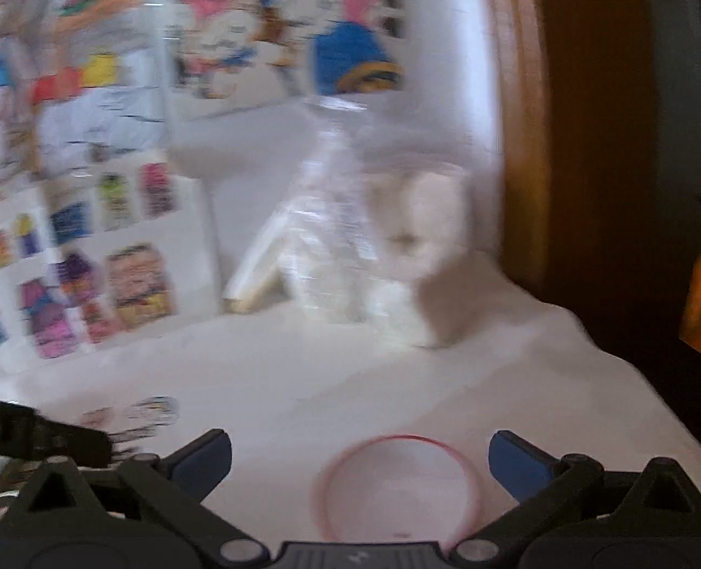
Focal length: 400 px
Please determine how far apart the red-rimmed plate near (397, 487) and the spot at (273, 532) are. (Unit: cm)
8.4 centimeters

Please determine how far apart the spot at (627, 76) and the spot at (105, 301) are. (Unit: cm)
69.8 centimeters

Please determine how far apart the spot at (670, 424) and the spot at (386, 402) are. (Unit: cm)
23.6 centimeters

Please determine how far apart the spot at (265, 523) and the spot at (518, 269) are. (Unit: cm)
39.5 centimeters

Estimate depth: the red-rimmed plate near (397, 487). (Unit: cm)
22.4 centimeters

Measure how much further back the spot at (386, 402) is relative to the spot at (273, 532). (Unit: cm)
9.9 centimeters

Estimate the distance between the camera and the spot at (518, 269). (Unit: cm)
46.2 centimeters

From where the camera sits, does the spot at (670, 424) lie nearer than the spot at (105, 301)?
yep

